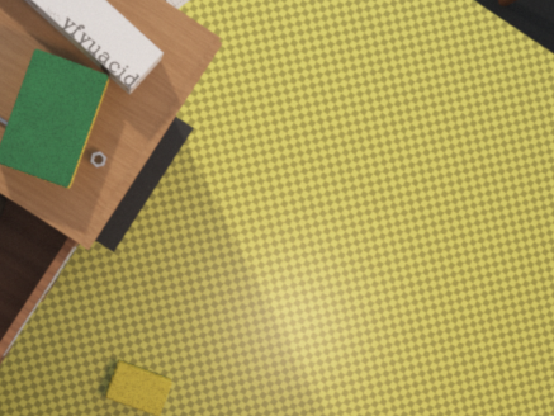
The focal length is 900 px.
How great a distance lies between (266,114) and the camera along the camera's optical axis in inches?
59.10

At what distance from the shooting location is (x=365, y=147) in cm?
153.2

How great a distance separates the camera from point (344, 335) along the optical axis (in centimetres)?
152.4

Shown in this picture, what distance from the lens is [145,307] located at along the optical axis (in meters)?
1.462

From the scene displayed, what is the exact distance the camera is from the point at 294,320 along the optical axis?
1.509 meters

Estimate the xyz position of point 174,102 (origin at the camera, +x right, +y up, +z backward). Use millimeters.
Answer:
(-94, 97, -824)

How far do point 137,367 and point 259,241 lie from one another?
28.7 centimetres

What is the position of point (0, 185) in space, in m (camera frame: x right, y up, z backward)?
(-0.249, 0.020, -0.795)

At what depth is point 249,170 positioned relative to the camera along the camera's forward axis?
58.86 inches

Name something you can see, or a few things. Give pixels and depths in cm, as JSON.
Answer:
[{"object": "sponge", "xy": [52, 118], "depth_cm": 77.2}]

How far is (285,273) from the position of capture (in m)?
1.506

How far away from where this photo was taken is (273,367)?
1501mm
